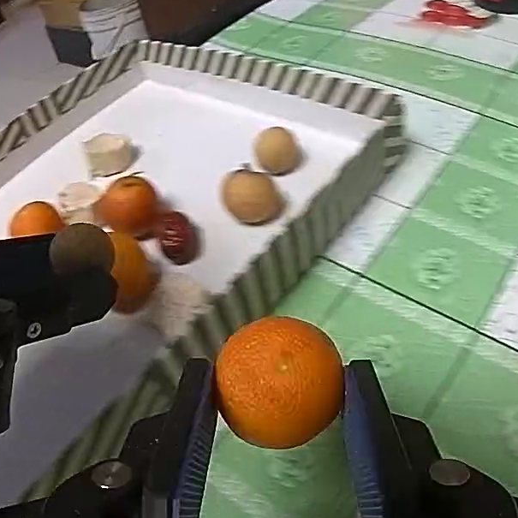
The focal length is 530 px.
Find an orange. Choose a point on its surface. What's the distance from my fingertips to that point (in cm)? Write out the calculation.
Where the fingertips would meet: pixel (279, 384), depth ≈ 12.9 cm
Orange: pixel (279, 393), depth ≈ 10.7 cm
Forward = object depth - fingertip depth = 10.7 - 12.9 = -2.2 cm
Right of the fingertips ≈ 0.0 cm
Down from the fingertips ≈ -0.4 cm
Distance = √(forward² + right² + down²) = √((-2.2)² + 0.0² + (-0.4)²) = 2.2 cm
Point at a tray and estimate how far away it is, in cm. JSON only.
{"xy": [330, 199], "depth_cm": 22.4}
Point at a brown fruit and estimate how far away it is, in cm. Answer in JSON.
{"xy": [82, 250], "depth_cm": 16.8}
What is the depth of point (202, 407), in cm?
9.9
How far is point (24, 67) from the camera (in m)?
2.40
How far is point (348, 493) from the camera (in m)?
0.16
